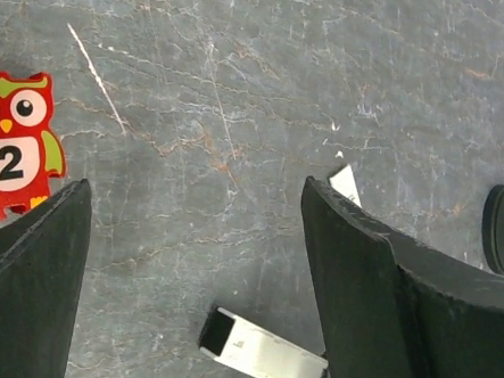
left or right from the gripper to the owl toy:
left
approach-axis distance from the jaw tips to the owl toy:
0.06 m
